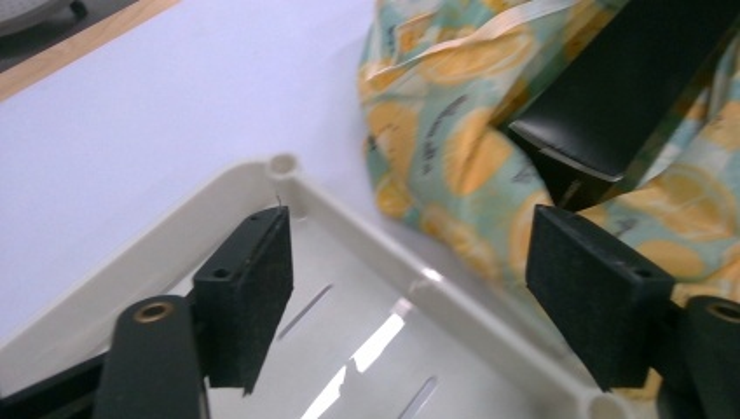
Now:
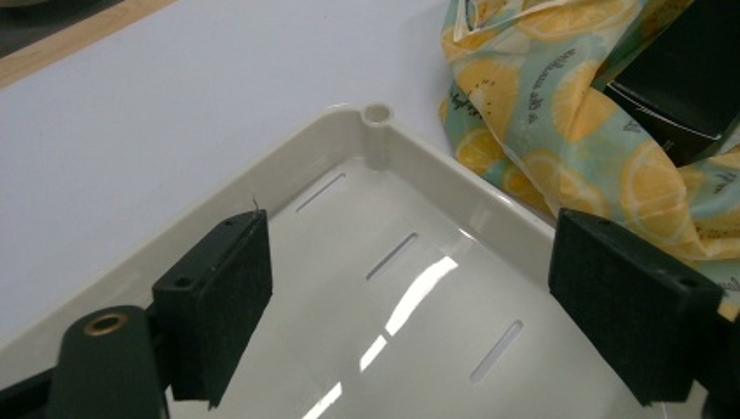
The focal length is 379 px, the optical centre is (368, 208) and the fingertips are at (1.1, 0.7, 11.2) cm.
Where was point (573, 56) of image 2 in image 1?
[465, 103]
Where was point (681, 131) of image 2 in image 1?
[583, 173]
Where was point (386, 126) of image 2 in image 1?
[291, 178]
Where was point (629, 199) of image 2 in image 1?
[517, 258]
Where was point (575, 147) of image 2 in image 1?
[467, 200]
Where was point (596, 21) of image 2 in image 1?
[491, 63]
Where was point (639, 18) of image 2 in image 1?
[537, 57]
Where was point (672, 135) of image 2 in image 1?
[577, 175]
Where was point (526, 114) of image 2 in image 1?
[420, 165]
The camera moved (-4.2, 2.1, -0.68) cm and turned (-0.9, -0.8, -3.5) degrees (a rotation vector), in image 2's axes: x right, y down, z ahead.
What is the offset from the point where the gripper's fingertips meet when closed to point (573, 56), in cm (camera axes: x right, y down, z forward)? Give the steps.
Same point in image 1: (465, 103)
Lens distortion: small
Corrected for the turn = (465, 103) rotated by (0.9, 0.8, 3.5) degrees = (478, 102)
Disparity in x = 478 - 573 = -95 px
Pixels from centre = 478 - 368 = 110 px
Depth = (focal length * move right - pixels from centre * move ahead) / disparity = (379 * (-4.2) - 110 * (-0.68)) / (-95) = (-1591.8 - (-74.8)) / (-95) = -1517 / (-95) = 16.0 cm
Right of the camera = (x - centre x) * depth / focal length = (573 - 368) * 16.0 / 379 = 8.7 cm
Down from the camera = (y - centre y) * depth / focal length = (56 - 208) * 16.0 / 379 = -6.4 cm
Offset = (right, down, depth) - fingertips = (8.7, -6.4, 16.0) - (1.1, 0.7, 11.2) = (7.6, -7.1, 4.8) cm
Between the fingers? no
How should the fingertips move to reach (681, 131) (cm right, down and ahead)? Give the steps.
Same point in image 1: (583, 173)
Lens distortion: small
Corrected for the turn = (583, 173) rotated by (0.9, 0.8, 3.5) degrees = (592, 180)
Disparity in x = 592 - 681 = -89 px
Pixels from centre = 592 - 368 = 224 px
Depth = (focal length * move right - pixels from centre * move ahead) / disparity = (379 * (-4.2) - 224 * (-0.68)) / (-89) = (-1591.8 - (-152.32)) / (-89) = -1439.48 / (-89) = 16.2 cm
Right of the camera: about 13.6 cm
Down from the camera: about -3.3 cm
Offset = (right, down, depth) - fingertips = (13.6, -3.3, 16.2) - (1.1, 0.7, 11.2) = (12.5, -4.0, 5.0) cm
Between the fingers? no
